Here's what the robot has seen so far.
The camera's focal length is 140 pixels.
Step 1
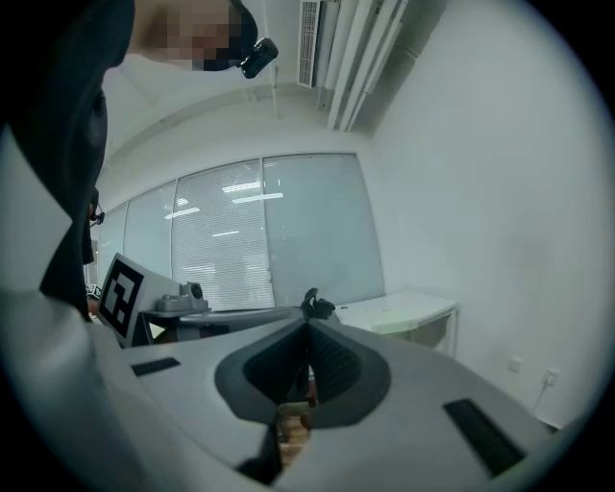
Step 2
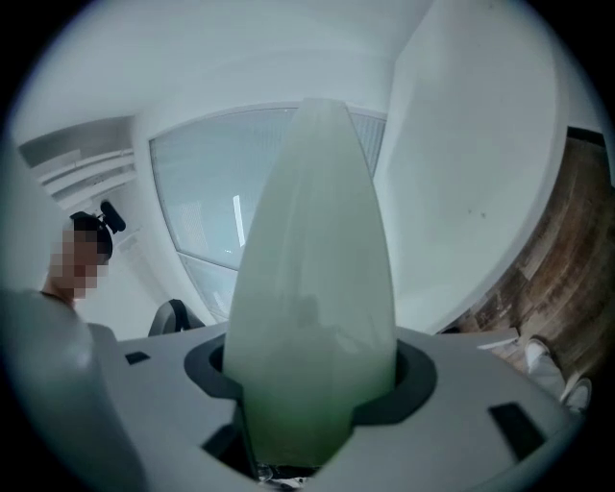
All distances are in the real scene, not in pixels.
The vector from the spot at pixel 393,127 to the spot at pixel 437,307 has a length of 0.55 m.
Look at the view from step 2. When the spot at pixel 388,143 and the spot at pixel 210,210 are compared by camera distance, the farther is the spot at pixel 210,210.
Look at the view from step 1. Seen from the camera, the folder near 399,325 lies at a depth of 0.65 m.
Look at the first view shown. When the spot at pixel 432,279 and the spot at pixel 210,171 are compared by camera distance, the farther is the spot at pixel 210,171.
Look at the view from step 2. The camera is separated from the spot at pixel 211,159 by 0.68 m.
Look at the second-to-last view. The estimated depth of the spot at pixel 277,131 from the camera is 1.41 m.
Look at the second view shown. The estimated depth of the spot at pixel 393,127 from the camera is 0.37 m.
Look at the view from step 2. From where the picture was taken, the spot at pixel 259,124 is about 0.56 m away.
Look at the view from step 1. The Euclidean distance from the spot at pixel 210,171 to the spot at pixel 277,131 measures 0.88 m.
